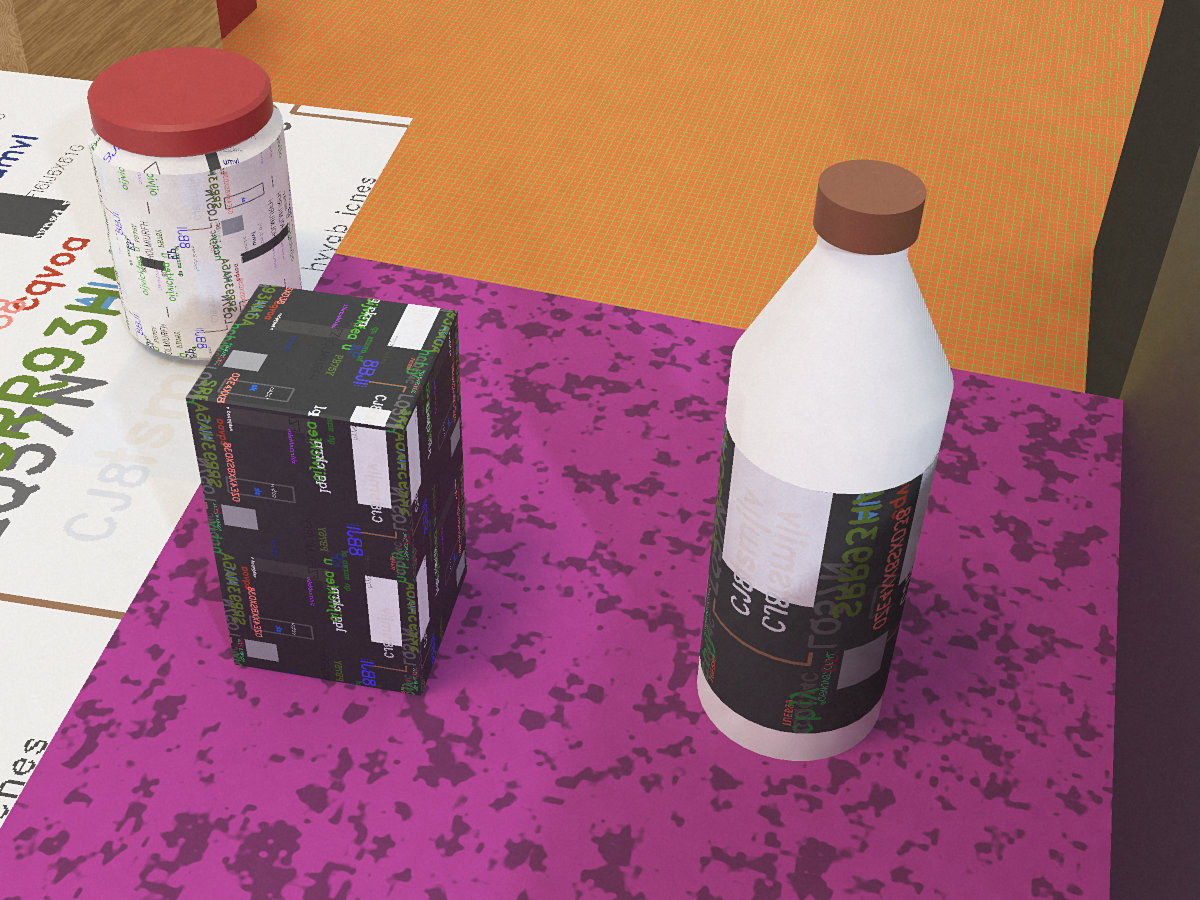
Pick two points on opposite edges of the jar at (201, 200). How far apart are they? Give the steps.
True span ~ 8.1 cm
Edge pixels: (104, 221), (289, 182)
Span in the image = sqrt((289 - 104)**2 + (221 - 182)**2) = 189 px
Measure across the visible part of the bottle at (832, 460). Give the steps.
True span ~ 6.5 cm
Edge pixels: (723, 436), (931, 482)
Span in the image = sqrt((931 - 723)**2 + (482 - 436)**2) = 213 px
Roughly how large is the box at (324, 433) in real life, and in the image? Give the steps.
True span ~ 14.1 cm
Edge pixels: (319, 292), (333, 680)
Span in the image = sqrt((333 - 319)**2 + (680 - 292)**2) = 388 px
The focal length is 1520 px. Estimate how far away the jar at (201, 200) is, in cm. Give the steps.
Depth = focal length * true span / span in the image = 1520 * 8.1 / 189 = 65.1 cm
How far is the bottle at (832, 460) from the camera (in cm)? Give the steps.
Depth = focal length * true span / span in the image = 1520 * 6.5 / 213 = 46.4 cm
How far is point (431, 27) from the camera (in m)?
2.596
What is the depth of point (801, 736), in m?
0.525
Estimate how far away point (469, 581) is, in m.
0.596
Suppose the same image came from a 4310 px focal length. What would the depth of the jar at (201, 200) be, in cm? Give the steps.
Depth = focal length * true span / span in the image = 4310 * 8.1 / 189 = 184.7 cm
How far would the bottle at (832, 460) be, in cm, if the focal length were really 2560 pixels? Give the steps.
Depth = focal length * true span / span in the image = 2560 * 6.5 / 213 = 78.1 cm
